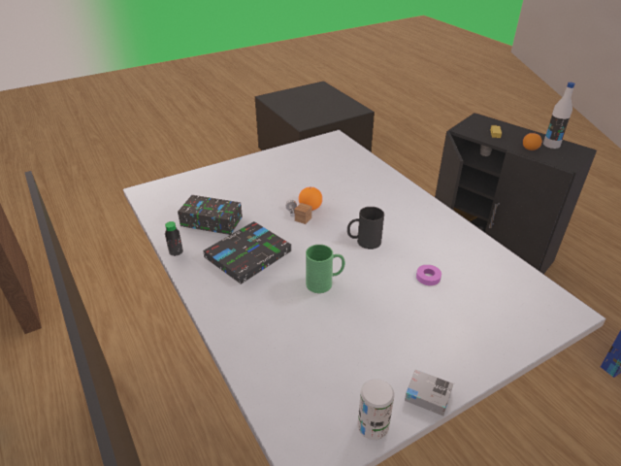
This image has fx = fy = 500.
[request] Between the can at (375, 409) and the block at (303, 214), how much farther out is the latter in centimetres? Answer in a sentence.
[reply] From the viewpoint, the block at (303, 214) is farther than the can at (375, 409) by approximately 63 cm.
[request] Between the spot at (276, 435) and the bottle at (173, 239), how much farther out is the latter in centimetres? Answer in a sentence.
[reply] From the viewpoint, the bottle at (173, 239) is farther than the spot at (276, 435) by approximately 42 cm.
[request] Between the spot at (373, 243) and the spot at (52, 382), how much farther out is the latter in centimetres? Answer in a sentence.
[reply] From the viewpoint, the spot at (52, 382) is farther than the spot at (373, 243) by approximately 65 cm.
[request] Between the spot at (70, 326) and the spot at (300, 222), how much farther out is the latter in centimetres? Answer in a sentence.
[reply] From the viewpoint, the spot at (300, 222) is farther than the spot at (70, 326) by approximately 54 cm.
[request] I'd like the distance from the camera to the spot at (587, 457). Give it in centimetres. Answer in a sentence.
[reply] The range from the camera to the spot at (587, 457) is 189 cm.
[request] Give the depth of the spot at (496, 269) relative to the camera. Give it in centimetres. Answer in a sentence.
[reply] The spot at (496, 269) is at a depth of 145 cm.
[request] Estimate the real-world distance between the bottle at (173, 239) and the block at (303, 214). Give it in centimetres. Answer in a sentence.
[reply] distance from the bottle at (173, 239) to the block at (303, 214) is roughly 41 cm
